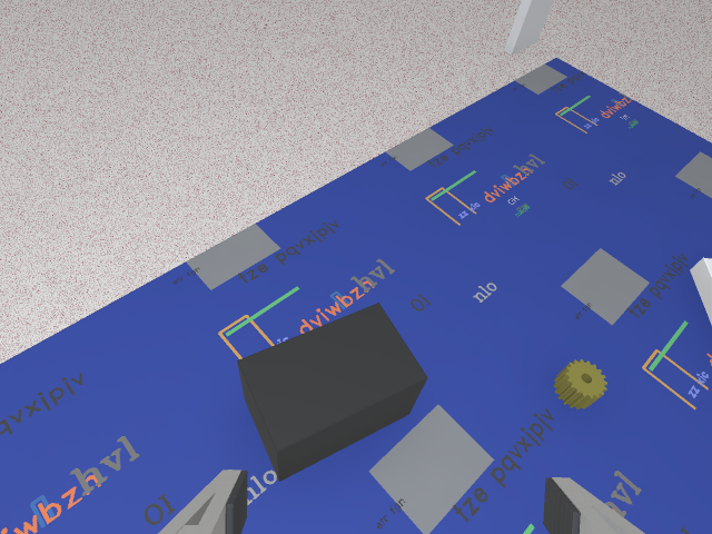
which farther the gear at pixel column 580, row 384 or the box at pixel column 329, row 388: the gear
the gear at pixel column 580, row 384 to the box at pixel column 329, row 388 straight line: 0.6 ft
point column 575, row 53 camera range: 8.4 ft
camera range to point column 18, row 328: 4.4 ft
range to point column 705, row 273: 1.5 ft
range to point column 345, row 386: 1.0 ft
point column 389, row 11 z-depth: 8.6 ft
est. distance point column 42, row 305 to point column 705, row 273: 5.0 ft
